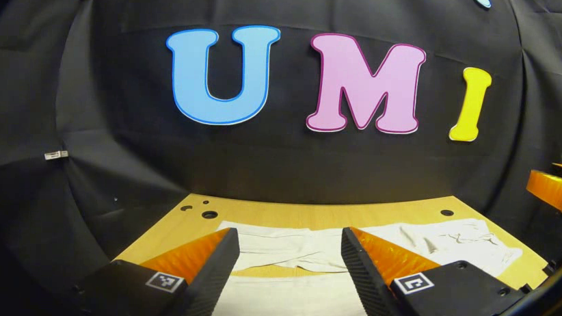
the wooden table at (279, 214) depth value	712 millimeters
camera range to the surface at (160, 26)	482 millimeters
the surface at (174, 79) to the wooden table at (279, 214) dist	582 millimeters
viewer distance to the black booth wall at (292, 156)	640 millimeters
